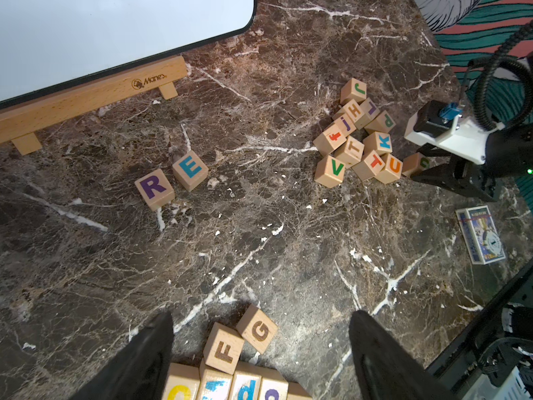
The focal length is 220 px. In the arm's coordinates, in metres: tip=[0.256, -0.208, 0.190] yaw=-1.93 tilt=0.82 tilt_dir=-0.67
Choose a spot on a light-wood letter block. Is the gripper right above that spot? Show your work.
Light-wood letter block: pixel (225, 343)
Where the gripper would land: (210, 289)
Gap right in the picture ≈ 0.013 m
Gap up in the picture ≈ -0.045 m
Picture right, in the arm's axes = (cos(yaw), sin(yaw)) = (cos(-1.93), sin(-1.93)) = (-0.352, -0.936)
Picture up, in the arm's axes = (-sin(yaw), cos(yaw)) = (0.936, -0.352)
Move = gap right × picture right + gap up × picture up = 0.013 × (-0.352, -0.936) + (-0.045) × (0.936, -0.352) = (-0.047, 0.004) m
Goal = tip + move = (0.256, -0.208) + (-0.047, 0.004) = (0.209, -0.204) m
Distance to move = √((-0.047)² + 0.004²) = 0.047 m
Lined up (within 0.02 m)? 0.047 ≥ 0.02, so no
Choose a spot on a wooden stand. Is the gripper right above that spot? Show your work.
Wooden stand: pixel (11, 124)
Where the gripper would land: (210, 289)
Gap right in the picture ≈ -0.180 m
Gap up in the picture ≈ 0.129 m
Picture right, in the arm's axes = (cos(yaw), sin(yaw)) = (cos(-1.93), sin(-1.93)) = (-0.352, -0.936)
Picture up, in the arm's axes = (-sin(yaw), cos(yaw)) = (0.936, -0.352)
Move = gap right × picture right + gap up × picture up = -0.180 × (-0.352, -0.936) + 0.129 × (0.936, -0.352) = (0.184, 0.123) m
Goal = tip + move = (0.256, -0.208) + (0.184, 0.123) = (0.440, -0.085) m
Distance to move = √(0.184² + 0.123²) = 0.221 m
Lined up (within 0.02 m)? 0.221 ≥ 0.02, so no
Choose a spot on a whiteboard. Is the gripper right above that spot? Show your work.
Whiteboard: pixel (18, 46)
Where the gripper would land: (210, 289)
Gap right in the picture ≈ -0.173 m
Gap up in the picture ≈ 0.180 m
Picture right, in the arm's axes = (cos(yaw), sin(yaw)) = (cos(-1.93), sin(-1.93)) = (-0.352, -0.936)
Picture up, in the arm's axes = (-sin(yaw), cos(yaw)) = (0.936, -0.352)
Move = gap right × picture right + gap up × picture up = -0.173 × (-0.352, -0.936) + 0.180 × (0.936, -0.352) = (0.229, 0.099) m
Goal = tip + move = (0.256, -0.208) + (0.229, 0.099) = (0.485, -0.109) m
Distance to move = √(0.229² + 0.099²) = 0.249 m
Lined up (within 0.02 m)? 0.249 ≥ 0.02, so no
